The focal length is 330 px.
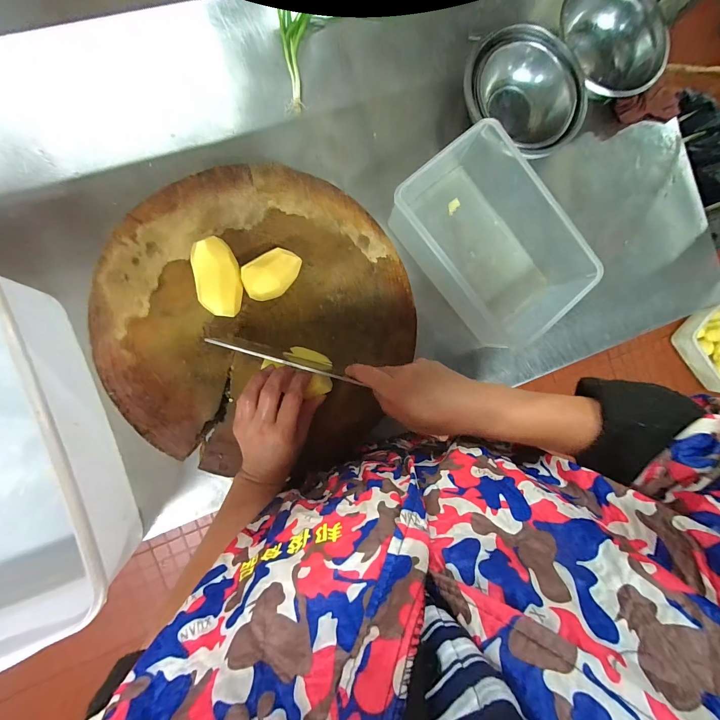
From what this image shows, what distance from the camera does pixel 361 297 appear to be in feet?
1.449

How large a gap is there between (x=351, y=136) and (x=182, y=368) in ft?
1.512

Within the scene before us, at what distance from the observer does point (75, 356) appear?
0.457m

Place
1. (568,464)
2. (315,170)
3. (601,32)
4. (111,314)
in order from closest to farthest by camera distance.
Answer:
(568,464) < (111,314) < (315,170) < (601,32)

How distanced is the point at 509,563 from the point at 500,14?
838 mm

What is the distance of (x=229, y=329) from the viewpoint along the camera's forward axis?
420mm

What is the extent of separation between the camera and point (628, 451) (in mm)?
268

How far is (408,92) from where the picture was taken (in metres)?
0.575

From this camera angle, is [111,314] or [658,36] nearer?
[111,314]

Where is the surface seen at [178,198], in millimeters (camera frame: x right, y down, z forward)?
(-226, -200, 406)

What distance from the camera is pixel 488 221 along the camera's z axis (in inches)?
22.84

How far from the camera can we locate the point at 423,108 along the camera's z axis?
0.583 m

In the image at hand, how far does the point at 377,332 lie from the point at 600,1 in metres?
0.706

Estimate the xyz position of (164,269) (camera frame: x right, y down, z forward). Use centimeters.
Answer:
(-24.6, -11.4, 41.0)

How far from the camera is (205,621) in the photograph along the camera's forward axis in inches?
8.13

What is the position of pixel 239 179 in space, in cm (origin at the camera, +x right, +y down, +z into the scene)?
(-15.6, -23.4, 42.2)

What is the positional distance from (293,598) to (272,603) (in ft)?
0.043

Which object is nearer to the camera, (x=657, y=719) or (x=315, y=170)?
(x=657, y=719)

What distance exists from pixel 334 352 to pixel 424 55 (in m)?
0.572

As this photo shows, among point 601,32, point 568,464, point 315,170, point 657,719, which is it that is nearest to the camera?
point 657,719

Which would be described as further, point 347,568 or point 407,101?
point 407,101

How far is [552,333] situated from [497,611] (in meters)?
0.551

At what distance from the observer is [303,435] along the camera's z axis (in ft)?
1.291
